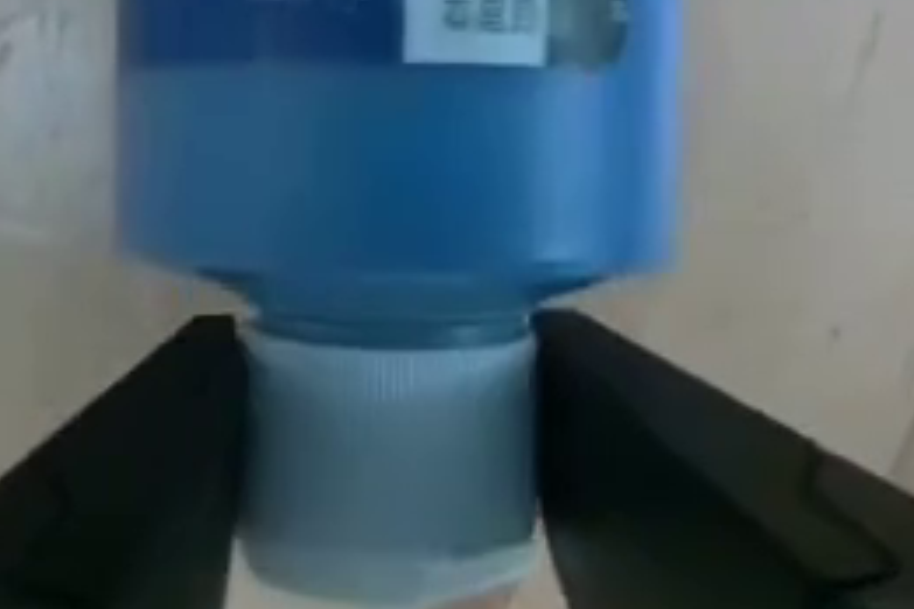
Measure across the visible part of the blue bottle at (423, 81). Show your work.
True size ≈ 4.5 cm
Endpoints: (123, 77), (677, 86)
Size in pixels = √((677 - 123)² + (86 - 77)²) = 554 px
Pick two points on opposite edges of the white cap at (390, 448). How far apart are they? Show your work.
True size ≈ 2.1 cm
Endpoints: (387, 607), (392, 352)
Size in pixels = √((392 - 387)² + (607 - 352)²) = 255 px
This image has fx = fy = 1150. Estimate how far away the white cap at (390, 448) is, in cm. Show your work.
Distance = focal length × true size / size in pixels = 1150 × 2.1 / 255 = 9.5 cm
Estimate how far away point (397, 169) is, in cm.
8.3
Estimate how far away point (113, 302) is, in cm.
12.7
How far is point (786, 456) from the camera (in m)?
0.076
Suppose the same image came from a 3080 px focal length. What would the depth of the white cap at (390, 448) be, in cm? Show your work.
Distance = focal length × true size / size in pixels = 3080 × 2.1 / 255 = 25.4 cm
